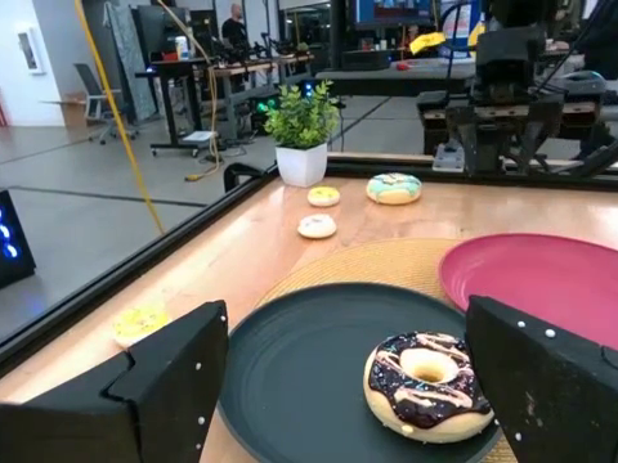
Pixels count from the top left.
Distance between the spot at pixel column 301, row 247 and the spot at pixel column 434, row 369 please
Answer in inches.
10.8 inches
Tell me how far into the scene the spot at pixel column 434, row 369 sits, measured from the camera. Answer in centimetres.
26.5 centimetres
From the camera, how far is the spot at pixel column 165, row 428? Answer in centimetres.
6.9 centimetres
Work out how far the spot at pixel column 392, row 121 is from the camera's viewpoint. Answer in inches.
193.2 inches
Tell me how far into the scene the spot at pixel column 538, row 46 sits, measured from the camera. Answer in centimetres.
39.9 centimetres
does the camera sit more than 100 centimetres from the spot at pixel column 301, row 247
Nope
